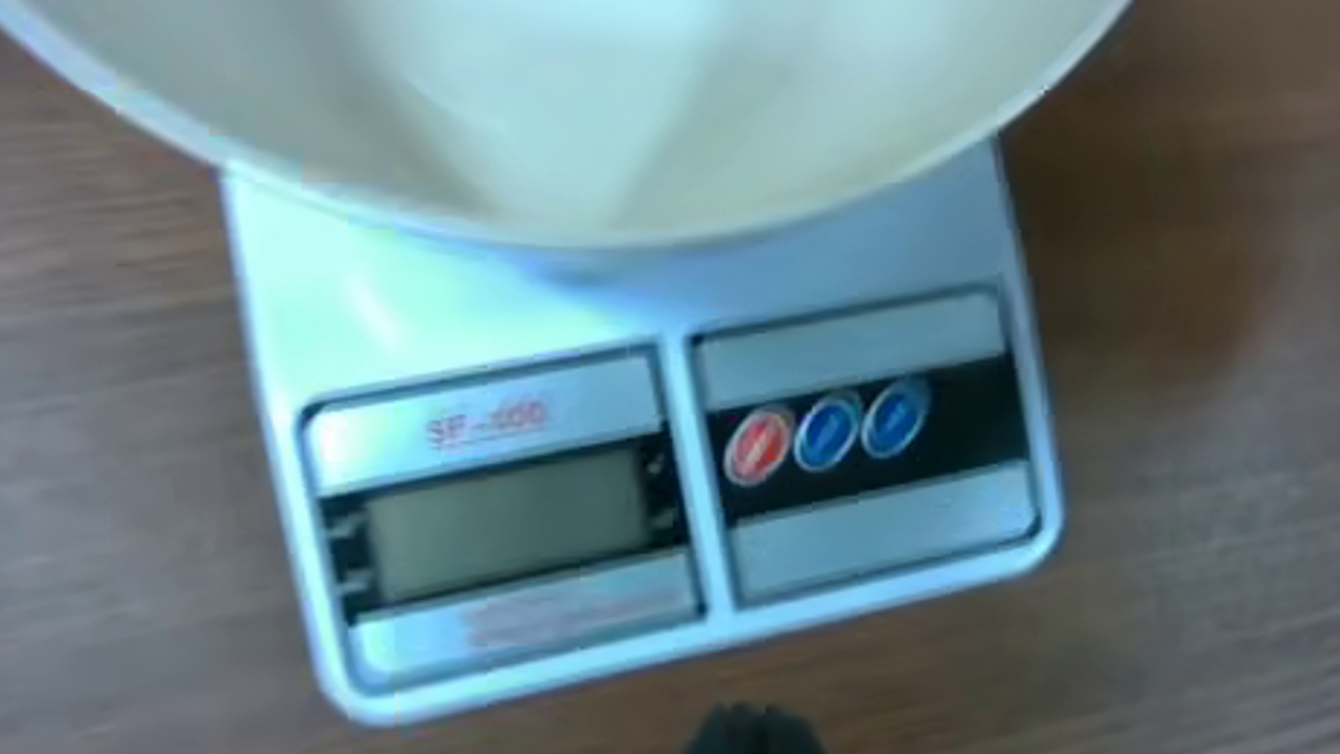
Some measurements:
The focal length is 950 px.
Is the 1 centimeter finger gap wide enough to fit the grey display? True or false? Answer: false
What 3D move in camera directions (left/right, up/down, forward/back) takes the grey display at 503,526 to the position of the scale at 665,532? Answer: right: 3.0 centimeters, down: 0.2 centimeters, forward: 0.6 centimeters
